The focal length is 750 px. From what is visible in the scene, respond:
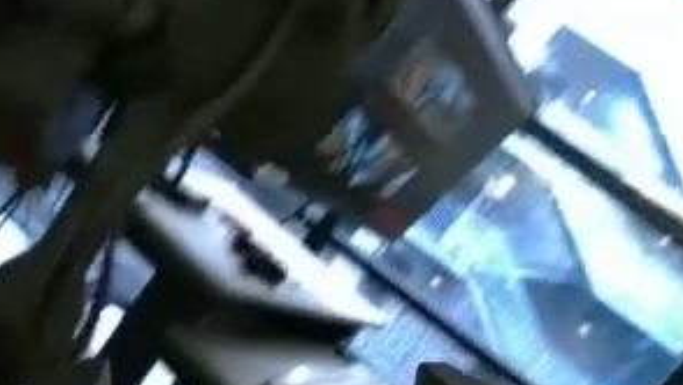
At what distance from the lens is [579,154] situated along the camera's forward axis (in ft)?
10.85

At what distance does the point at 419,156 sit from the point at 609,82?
2.23 meters

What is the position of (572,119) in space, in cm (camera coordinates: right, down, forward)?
(90.0, -28.3, 329.8)

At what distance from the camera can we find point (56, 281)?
469mm

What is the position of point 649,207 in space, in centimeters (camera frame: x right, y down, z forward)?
(119.7, 7.3, 329.3)

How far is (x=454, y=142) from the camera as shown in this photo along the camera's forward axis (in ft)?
4.34

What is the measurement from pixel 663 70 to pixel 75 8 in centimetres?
326.6

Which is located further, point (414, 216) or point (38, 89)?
point (414, 216)

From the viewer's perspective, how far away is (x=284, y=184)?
106.5 centimetres

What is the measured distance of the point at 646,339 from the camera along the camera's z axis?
3258 millimetres

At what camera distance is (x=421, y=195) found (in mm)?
1393

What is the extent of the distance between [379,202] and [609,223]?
7.334 ft

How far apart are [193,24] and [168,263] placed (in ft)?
2.15

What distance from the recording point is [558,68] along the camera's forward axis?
3.29 meters

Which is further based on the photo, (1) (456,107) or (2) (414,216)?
(2) (414,216)

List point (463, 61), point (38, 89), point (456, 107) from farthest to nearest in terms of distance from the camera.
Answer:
point (456, 107) > point (463, 61) > point (38, 89)

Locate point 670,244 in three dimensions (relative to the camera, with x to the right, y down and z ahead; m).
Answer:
(1.271, 0.220, 3.272)

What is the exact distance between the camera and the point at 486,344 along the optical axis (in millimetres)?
3307

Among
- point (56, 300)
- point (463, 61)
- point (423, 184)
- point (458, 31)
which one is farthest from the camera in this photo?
point (423, 184)

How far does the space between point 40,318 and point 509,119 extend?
106.9 centimetres

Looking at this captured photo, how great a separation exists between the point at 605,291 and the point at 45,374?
3.08 meters

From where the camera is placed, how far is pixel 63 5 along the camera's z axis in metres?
0.30
